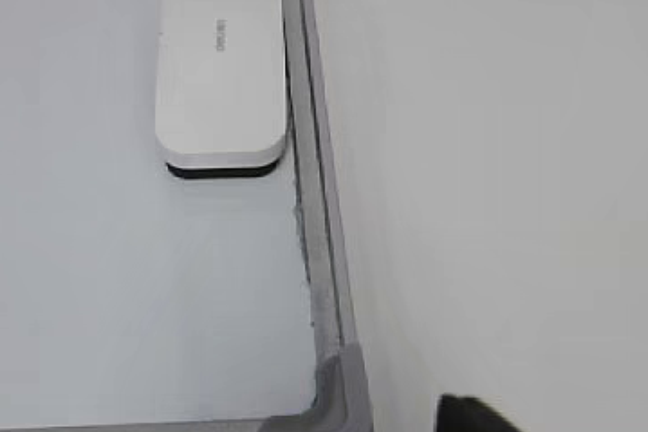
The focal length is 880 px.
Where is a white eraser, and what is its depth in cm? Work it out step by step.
Location: (222, 107)
Edges: (157, 73), (284, 73)
Size in pixels = 284 - 157 = 127 px
True size: about 6.3 cm
Depth = focal length * true size / size in pixels = 880 * 6.3 / 127 = 43.7 cm
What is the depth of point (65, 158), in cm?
43.9
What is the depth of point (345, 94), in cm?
45.6
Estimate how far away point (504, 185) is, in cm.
41.5
